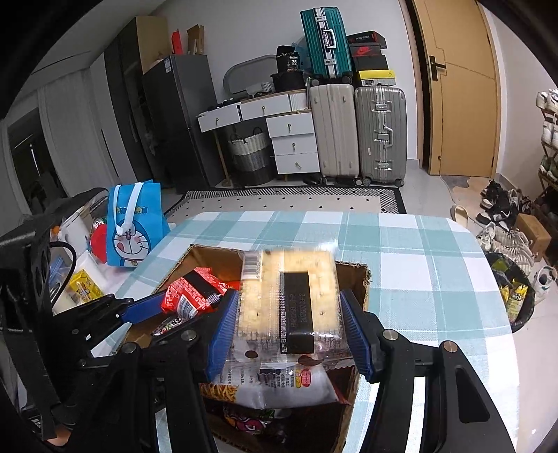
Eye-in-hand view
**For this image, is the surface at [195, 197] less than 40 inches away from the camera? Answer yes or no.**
no

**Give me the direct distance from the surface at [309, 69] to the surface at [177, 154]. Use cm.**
Around 162.9 centimeters.

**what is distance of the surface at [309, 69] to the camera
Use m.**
It's 1.354 meters away.

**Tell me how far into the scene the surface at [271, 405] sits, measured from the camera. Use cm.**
It's about 10.4 centimeters away.

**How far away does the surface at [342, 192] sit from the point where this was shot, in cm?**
Looks like 166.5 centimeters.

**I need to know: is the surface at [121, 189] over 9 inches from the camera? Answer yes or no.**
yes

